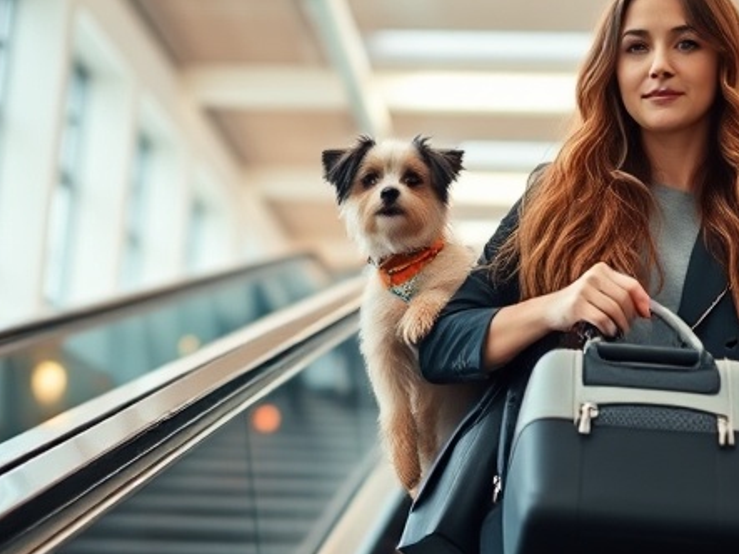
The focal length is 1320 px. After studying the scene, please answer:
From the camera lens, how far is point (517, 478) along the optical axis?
1.74 meters

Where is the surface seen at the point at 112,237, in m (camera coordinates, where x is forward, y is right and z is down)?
(16.11, -3.06, -0.47)

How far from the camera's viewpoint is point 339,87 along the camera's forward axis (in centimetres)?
1779

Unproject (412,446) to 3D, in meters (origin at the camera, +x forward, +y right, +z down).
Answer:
(2.88, 0.10, 0.37)

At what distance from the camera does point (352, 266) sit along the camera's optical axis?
58.0ft

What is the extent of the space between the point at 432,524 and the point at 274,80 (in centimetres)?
1646

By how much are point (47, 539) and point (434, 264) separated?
104 cm

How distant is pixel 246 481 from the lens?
446cm

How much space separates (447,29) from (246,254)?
26.6 feet

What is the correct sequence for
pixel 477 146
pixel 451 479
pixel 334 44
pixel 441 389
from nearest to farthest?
pixel 451 479
pixel 441 389
pixel 334 44
pixel 477 146

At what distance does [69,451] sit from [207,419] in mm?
1043

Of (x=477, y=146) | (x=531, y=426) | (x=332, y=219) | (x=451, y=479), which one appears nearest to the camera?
(x=531, y=426)

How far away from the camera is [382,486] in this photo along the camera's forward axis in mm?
6363

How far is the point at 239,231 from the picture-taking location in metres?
22.1

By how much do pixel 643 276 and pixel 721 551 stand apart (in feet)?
1.93

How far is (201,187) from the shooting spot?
2109 cm

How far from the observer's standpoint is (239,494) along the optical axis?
4.38 meters

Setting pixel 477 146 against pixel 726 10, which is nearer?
pixel 726 10

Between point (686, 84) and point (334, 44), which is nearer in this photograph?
point (686, 84)

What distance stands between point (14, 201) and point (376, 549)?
9.03 m

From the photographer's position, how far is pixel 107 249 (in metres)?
16.1

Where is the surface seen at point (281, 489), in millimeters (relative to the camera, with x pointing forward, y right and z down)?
(5073, -335, 813)

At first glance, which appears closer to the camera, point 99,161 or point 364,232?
point 364,232
